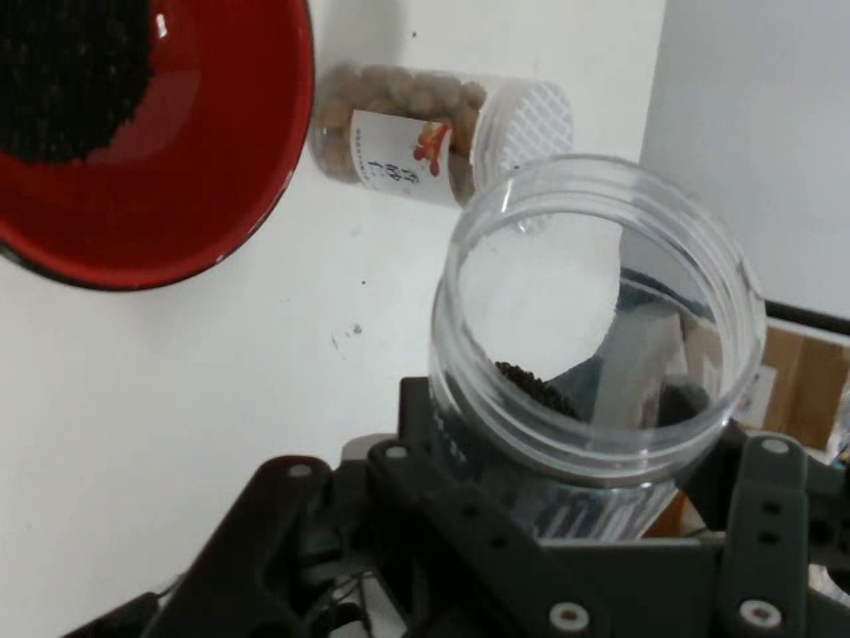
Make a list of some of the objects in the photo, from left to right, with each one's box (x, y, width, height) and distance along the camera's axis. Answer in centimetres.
red bowl: [0, 0, 313, 290], 33.4 cm
plastic jar with nuts: [309, 65, 263, 141], 36.4 cm
brown cardboard box: [736, 327, 114, 122], 121.4 cm

